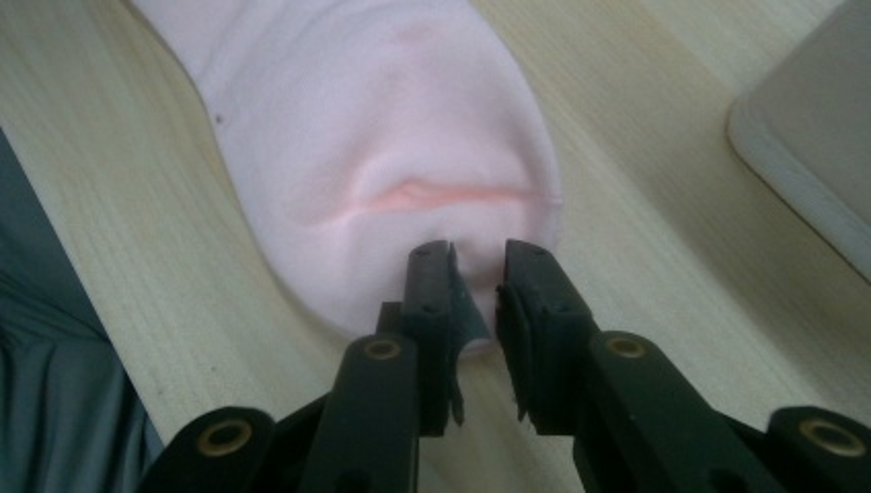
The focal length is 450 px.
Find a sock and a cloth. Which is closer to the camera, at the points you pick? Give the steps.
Sock: at (385, 146), depth ≈ 11.2 cm
Cloth: at (81, 442), depth ≈ 18.1 cm
Depths: 11.2 < 18.1
Closer to the camera: sock
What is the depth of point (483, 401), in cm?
11.6
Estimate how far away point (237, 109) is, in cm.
14.0
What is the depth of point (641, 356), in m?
0.07
